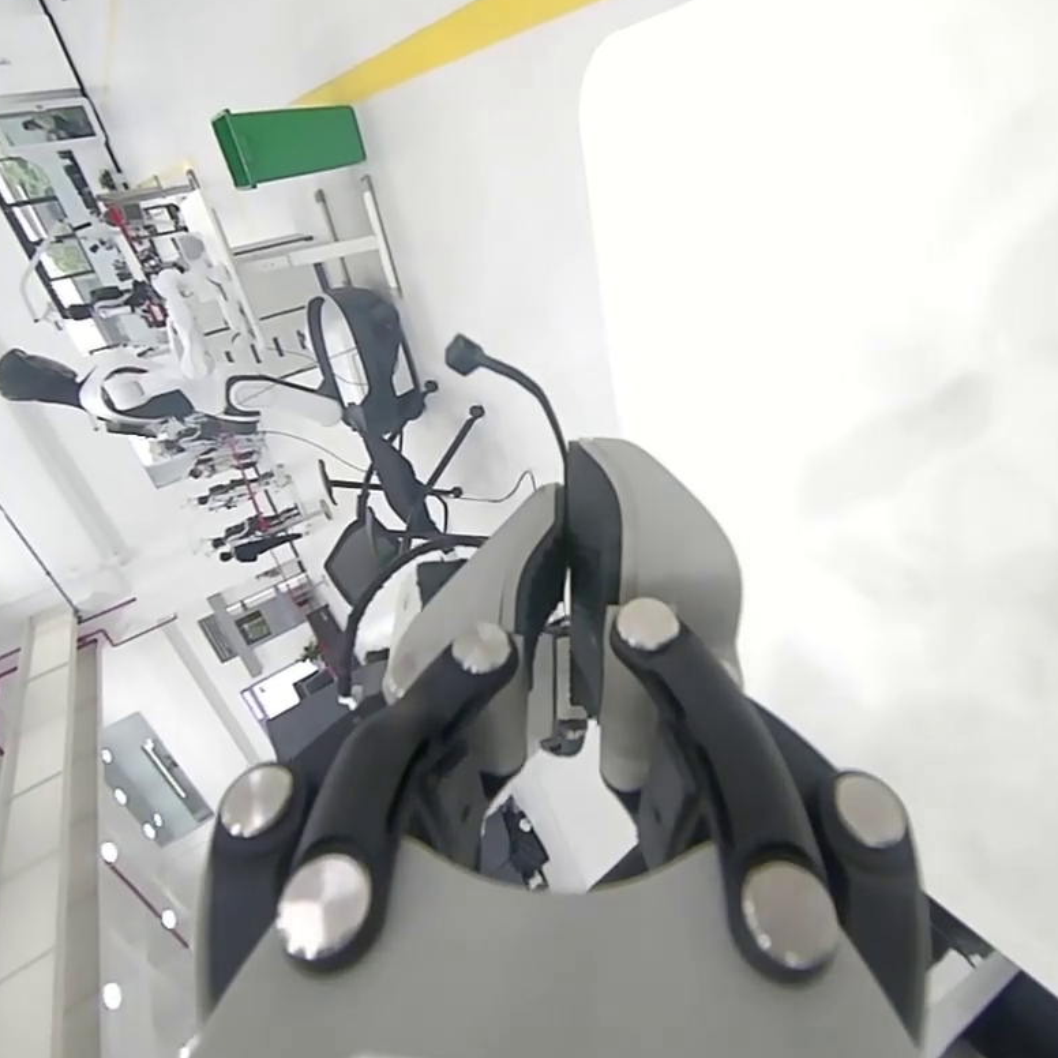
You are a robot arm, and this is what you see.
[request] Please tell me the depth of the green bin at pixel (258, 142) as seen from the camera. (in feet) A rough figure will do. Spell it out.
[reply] Seven feet.
